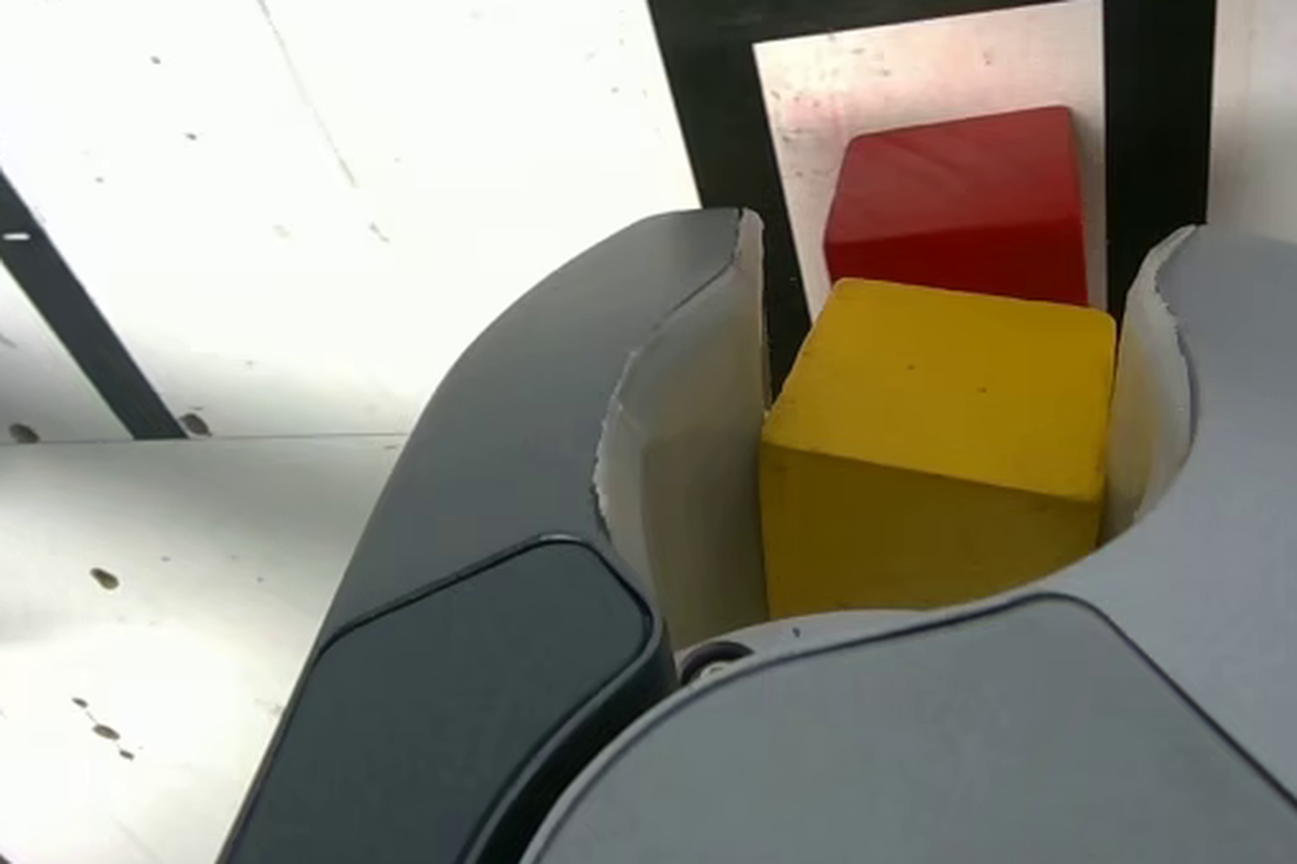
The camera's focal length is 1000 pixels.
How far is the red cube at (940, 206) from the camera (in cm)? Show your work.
Actual span: about 4.0 cm
Opposite edges: (831, 206), (1079, 206)
Span in the image = 1079 - 831 = 248 px
Distance from the camera = focal length * actual span / span in the image = 1000 * 4.0 / 248 = 16.1 cm
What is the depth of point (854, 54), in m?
0.181
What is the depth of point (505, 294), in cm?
22.9
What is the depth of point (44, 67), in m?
0.216
